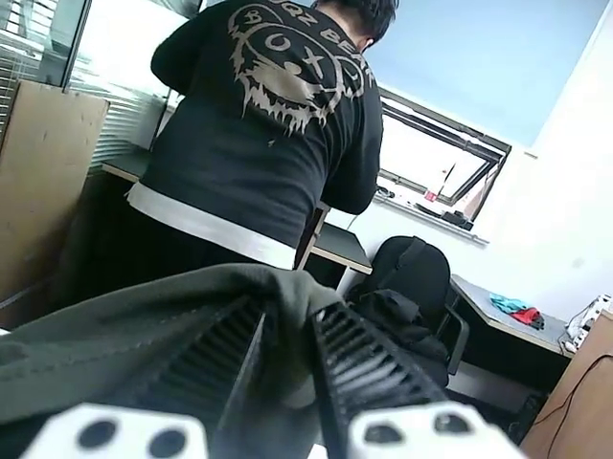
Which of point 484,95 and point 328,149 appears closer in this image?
point 328,149

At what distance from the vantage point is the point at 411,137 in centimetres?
239.8

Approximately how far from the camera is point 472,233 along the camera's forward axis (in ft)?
8.31

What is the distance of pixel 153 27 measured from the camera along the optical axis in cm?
174.7

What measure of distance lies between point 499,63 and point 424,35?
42.5 centimetres

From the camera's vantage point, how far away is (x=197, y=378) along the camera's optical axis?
0.09 metres

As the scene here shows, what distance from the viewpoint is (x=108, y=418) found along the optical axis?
7.2 centimetres

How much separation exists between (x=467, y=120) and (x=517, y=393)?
61.74 inches

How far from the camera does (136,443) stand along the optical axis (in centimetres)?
6.8

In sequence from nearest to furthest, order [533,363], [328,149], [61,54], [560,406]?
[328,149] < [61,54] < [560,406] < [533,363]

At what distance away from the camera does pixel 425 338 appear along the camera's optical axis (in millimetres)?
1884

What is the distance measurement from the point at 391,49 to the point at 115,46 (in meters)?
1.34

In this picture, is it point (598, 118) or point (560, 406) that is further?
point (598, 118)

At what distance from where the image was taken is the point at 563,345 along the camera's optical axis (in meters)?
2.15

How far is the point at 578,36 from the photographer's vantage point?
2.26m

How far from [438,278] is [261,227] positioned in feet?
4.86

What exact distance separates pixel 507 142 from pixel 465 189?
0.33 metres

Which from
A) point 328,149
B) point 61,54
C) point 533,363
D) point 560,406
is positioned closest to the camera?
point 328,149

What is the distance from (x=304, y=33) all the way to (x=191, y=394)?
92.3 centimetres

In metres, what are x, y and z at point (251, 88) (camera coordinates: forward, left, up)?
(0.861, 0.130, 0.282)

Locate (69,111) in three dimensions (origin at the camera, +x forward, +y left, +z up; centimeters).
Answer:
(152.1, 86.8, 41.7)

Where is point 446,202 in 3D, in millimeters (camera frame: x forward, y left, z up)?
(2494, -749, 160)
